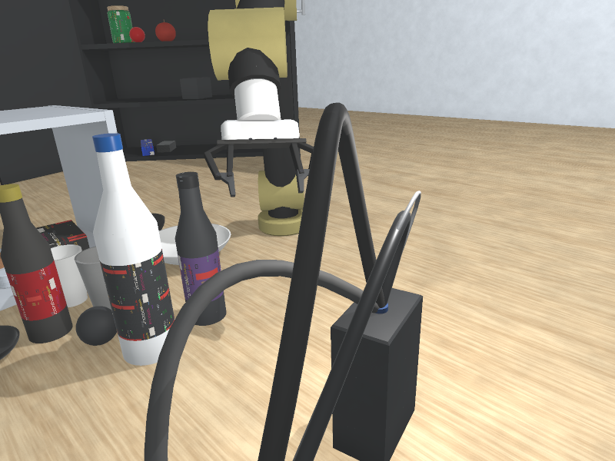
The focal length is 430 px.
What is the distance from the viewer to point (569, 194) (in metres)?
1.174

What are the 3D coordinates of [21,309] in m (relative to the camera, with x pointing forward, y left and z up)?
(0.610, 0.410, -0.113)

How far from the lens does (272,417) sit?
0.204 m

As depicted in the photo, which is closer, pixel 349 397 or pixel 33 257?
pixel 349 397

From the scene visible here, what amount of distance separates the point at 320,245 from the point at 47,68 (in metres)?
1.754

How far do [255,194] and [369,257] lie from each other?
95.3 cm

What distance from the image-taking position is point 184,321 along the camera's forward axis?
0.898 ft

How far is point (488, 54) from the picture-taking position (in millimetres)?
2403

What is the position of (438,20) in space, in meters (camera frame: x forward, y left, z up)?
(2.544, -0.782, 1.255)

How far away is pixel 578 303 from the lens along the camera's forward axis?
67.3cm

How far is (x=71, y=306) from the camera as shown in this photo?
721mm

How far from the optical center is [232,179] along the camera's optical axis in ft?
1.839

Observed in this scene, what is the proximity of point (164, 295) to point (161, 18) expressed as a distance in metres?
1.644

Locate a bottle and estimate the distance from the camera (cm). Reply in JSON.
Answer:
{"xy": [197, 247], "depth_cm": 60.7}

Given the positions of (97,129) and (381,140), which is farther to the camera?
(381,140)

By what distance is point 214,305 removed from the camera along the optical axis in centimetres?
65.1

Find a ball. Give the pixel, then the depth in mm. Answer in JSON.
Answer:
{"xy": [96, 326], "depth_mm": 592}

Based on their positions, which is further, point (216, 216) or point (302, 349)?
point (216, 216)

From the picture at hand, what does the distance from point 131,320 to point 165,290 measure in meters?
0.055
